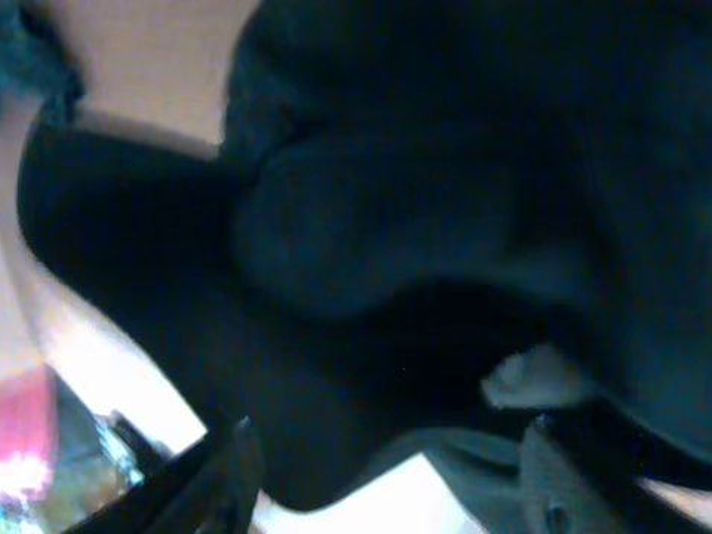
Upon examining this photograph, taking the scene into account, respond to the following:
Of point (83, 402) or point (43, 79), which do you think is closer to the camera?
point (43, 79)

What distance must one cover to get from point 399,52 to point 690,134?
94 mm

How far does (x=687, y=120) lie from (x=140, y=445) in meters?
0.622

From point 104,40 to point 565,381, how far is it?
14.81 inches

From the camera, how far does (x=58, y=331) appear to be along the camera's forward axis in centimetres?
72.9

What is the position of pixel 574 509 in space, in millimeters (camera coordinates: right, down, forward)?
(32, 36, 69)

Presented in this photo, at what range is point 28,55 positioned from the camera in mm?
403

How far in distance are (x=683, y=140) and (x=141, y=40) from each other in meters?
0.318

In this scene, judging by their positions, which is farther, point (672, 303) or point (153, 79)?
point (153, 79)

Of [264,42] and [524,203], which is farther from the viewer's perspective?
[264,42]

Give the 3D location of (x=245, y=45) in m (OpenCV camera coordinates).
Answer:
(-0.043, -0.087, 0.192)

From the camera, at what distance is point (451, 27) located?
15.3 cm

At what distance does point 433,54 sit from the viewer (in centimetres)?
15.8

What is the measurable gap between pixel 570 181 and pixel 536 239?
0.020 metres

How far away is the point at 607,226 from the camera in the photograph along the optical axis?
0.139 meters

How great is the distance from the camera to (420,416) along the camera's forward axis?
181 millimetres

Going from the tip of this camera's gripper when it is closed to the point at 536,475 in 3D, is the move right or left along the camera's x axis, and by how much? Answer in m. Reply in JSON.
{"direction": "right", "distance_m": 0.026}

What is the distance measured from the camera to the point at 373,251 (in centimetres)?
18.2

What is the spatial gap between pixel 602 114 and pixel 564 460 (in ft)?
0.346

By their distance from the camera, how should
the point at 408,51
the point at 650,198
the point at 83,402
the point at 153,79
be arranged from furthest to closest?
the point at 83,402 > the point at 153,79 > the point at 408,51 > the point at 650,198

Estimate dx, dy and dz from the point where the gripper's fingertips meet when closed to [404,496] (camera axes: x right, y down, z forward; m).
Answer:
(0.021, 0.094, 0.173)

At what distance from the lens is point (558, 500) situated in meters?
0.074

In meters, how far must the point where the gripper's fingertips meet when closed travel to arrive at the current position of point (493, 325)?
0.084

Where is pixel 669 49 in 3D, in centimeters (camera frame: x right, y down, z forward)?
(8.3, -5.8, 12.1)

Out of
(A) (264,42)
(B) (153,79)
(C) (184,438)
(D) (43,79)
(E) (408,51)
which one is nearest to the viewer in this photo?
(E) (408,51)

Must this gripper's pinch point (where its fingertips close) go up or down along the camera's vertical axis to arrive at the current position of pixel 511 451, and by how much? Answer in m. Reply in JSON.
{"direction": "down", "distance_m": 0.032}

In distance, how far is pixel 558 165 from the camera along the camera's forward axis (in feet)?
0.470
